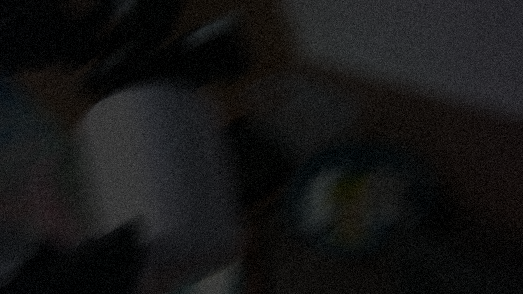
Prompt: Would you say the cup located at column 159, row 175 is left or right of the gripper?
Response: left

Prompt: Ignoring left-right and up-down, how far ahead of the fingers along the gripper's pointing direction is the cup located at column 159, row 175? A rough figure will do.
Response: 32 mm

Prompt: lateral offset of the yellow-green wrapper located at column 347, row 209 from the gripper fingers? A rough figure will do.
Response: 129 mm to the right

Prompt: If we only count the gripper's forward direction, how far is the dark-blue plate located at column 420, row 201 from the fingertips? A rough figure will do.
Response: 206 mm

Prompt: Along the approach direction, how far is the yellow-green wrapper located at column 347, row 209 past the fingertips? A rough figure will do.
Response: 246 mm

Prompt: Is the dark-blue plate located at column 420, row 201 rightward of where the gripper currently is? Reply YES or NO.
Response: YES

